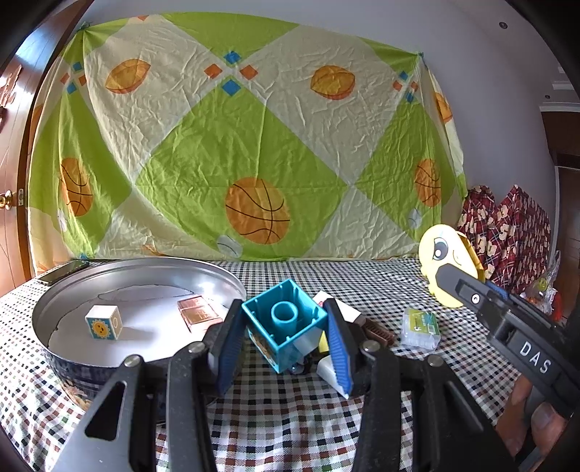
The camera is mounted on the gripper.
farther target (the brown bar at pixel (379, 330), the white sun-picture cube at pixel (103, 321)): brown bar
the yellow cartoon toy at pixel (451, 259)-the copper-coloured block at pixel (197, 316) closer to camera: yellow cartoon toy
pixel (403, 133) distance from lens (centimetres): 53.9
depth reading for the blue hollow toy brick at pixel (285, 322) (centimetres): 10.2
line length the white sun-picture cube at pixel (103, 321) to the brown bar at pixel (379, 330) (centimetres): 33.6
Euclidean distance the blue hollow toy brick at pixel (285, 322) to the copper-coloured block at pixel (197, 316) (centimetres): 18.4
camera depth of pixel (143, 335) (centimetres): 21.4
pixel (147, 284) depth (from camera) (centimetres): 31.6
